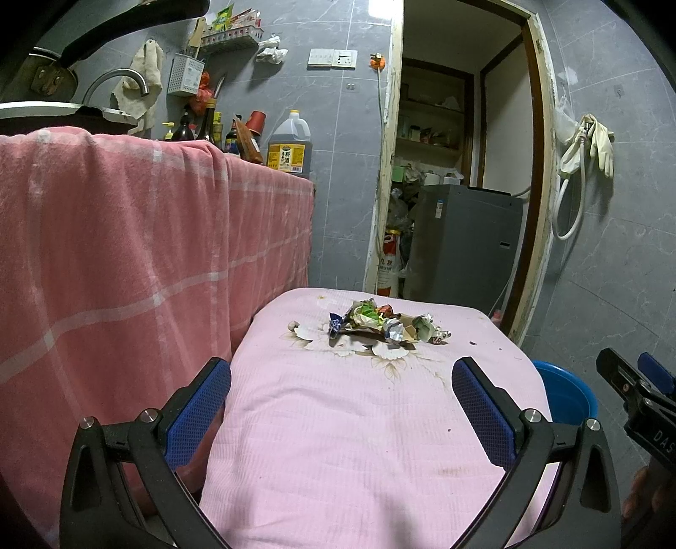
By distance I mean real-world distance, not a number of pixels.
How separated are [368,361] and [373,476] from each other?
0.161m

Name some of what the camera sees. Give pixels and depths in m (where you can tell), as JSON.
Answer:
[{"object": "blue bucket", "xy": [564, 397]}, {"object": "oil jug", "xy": [290, 148], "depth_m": 0.715}, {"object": "pink checked cloth", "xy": [127, 254], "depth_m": 0.126}, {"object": "grey appliance", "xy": [461, 245], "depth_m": 1.213}]

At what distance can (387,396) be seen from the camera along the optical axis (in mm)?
263

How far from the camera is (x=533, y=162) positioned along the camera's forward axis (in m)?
0.828

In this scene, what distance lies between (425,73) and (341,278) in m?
2.110

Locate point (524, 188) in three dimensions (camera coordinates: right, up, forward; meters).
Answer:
(1.072, 0.553, 1.141)

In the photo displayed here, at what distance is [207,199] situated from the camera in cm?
22.0

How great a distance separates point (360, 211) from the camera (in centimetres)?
85.3

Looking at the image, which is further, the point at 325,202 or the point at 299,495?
the point at 325,202

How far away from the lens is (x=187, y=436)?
0.211 feet

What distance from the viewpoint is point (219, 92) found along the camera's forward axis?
72.1 cm

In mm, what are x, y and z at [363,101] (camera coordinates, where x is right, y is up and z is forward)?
(83, 625, 725)

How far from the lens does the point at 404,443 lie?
20.6 centimetres

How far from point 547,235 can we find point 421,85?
1770 mm

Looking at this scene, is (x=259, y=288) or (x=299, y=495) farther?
(x=259, y=288)

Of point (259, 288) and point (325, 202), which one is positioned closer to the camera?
point (259, 288)

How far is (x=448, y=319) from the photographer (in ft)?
1.581

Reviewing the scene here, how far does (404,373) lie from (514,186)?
5.130 feet
